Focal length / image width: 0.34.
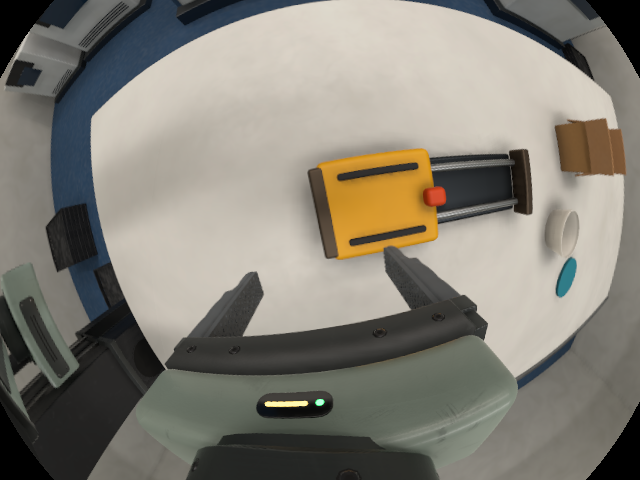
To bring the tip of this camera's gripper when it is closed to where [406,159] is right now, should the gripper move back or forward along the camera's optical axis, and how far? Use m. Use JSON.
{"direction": "forward", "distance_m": 0.024}

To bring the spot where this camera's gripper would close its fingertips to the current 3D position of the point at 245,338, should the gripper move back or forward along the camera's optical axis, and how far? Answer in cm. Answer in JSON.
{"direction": "back", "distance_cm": 11.1}

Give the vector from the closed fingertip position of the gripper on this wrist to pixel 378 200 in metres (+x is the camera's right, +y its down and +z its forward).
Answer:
(0.060, -0.070, 0.036)

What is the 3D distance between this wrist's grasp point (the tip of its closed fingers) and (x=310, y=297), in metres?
0.131

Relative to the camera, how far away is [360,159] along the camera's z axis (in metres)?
0.210

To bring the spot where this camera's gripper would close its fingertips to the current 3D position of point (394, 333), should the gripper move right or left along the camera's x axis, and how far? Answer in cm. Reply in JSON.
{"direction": "right", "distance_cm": 2.2}

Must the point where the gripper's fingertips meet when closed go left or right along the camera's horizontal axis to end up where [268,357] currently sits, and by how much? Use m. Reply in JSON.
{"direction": "left", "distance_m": 0.018}

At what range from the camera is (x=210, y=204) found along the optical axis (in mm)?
272

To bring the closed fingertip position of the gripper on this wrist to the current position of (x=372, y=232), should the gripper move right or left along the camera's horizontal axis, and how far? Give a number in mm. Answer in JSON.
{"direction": "right", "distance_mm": 55}

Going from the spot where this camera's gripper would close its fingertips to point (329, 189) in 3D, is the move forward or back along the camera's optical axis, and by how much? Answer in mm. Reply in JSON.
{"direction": "forward", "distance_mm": 34}

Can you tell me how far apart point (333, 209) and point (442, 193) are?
11.7cm

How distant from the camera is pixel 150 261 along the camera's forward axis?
29.7 cm

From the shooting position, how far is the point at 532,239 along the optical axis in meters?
0.271

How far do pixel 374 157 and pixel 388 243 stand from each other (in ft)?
0.309

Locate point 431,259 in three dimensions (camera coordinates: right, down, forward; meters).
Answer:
(0.162, 0.028, 0.284)

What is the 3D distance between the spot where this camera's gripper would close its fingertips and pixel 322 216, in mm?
67

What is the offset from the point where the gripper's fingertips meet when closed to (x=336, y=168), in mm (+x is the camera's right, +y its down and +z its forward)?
(16, -101, 29)

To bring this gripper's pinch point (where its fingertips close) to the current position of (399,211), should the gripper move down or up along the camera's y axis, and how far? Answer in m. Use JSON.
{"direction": "up", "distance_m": 0.059}

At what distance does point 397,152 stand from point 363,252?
0.116 metres

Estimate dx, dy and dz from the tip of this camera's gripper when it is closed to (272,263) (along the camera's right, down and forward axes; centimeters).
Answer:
(-6.6, 0.4, 10.7)
